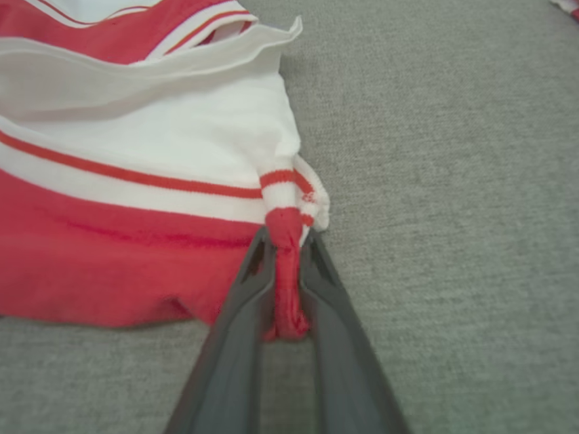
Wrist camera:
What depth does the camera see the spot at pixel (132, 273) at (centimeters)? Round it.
The camera is 9 cm from the spot at pixel (132, 273).
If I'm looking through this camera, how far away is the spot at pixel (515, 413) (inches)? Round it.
Its depth is about 3 in.
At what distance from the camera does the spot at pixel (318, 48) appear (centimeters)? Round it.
It's about 16 cm away.
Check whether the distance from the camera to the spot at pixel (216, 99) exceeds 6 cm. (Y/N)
Y
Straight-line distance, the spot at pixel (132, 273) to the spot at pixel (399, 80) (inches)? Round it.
Roughly 5 in.
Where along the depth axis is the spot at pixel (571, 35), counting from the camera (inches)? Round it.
It's about 6 in away.
